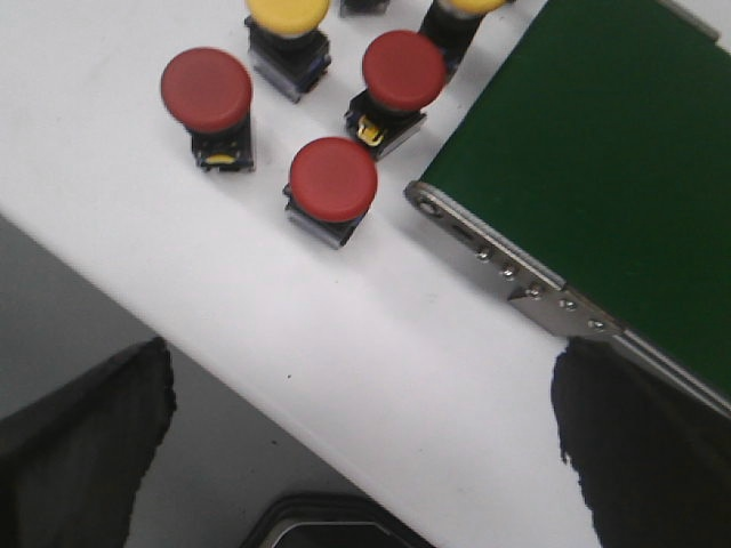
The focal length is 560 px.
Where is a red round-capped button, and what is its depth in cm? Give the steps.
Position in the image: (207, 85)
Edges: (161, 90), (251, 90)
Span in the image = 251 - 161 = 90 px
Real span ≈ 3.7 cm
Distance = focal length * real span / span in the image = 560 * 3.7 / 90 = 23.0 cm
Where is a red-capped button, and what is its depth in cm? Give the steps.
Position in the image: (404, 73)
Edges: (362, 70), (444, 70)
Span in the image = 444 - 362 = 82 px
Real span ≈ 3.7 cm
Distance = focal length * real span / span in the image = 560 * 3.7 / 82 = 25.3 cm
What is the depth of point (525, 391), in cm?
30.6
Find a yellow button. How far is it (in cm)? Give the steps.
Position in the image: (286, 22)
Edges: (254, 17), (323, 17)
Span in the image = 323 - 254 = 69 px
Real span ≈ 3.1 cm
Distance = focal length * real span / span in the image = 560 * 3.1 / 69 = 25.2 cm
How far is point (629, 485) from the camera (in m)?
0.081
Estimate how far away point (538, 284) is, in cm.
25.3
